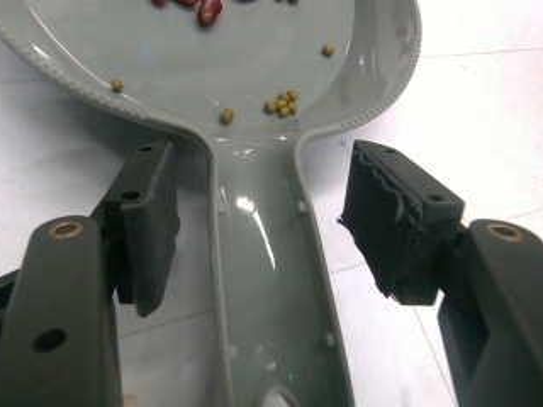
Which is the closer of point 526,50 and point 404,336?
point 404,336

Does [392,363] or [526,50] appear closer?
[392,363]

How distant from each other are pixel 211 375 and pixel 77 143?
0.088 metres

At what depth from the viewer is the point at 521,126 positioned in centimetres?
20.4

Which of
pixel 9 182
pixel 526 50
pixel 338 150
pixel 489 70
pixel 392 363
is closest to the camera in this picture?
pixel 9 182

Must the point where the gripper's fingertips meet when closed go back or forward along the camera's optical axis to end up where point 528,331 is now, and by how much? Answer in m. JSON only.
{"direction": "back", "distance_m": 0.055}

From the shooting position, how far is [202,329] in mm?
113

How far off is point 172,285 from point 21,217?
0.051 meters

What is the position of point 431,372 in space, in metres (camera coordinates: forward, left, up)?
(0.135, -0.056, -0.060)

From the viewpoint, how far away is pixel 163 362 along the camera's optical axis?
0.106 metres

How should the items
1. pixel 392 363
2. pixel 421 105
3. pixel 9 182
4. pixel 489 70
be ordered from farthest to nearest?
pixel 489 70 → pixel 421 105 → pixel 392 363 → pixel 9 182

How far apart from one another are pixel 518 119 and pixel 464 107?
3.4 cm

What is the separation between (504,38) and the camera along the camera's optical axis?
0.231 metres

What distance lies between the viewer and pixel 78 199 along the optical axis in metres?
0.115

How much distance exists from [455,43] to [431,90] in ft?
0.147

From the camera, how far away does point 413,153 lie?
17.1 cm

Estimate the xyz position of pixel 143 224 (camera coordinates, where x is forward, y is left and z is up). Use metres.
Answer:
(0.070, 0.025, -0.004)

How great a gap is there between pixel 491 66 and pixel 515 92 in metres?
0.019

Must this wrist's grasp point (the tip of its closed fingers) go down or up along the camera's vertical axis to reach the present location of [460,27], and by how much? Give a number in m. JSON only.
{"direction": "up", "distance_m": 0.096}

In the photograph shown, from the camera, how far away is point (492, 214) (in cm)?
17.3

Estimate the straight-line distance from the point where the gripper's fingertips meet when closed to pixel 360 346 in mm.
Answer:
67

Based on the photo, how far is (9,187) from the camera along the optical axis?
109 millimetres

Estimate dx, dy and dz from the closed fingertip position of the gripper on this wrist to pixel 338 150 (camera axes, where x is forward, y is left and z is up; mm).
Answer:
(50, -33, 18)

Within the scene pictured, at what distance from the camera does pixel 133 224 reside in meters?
0.069

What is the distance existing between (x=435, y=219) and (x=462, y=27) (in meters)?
0.197

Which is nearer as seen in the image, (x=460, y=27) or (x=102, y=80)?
(x=102, y=80)

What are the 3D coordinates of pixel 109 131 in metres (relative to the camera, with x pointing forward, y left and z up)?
(0.127, 0.058, 0.026)
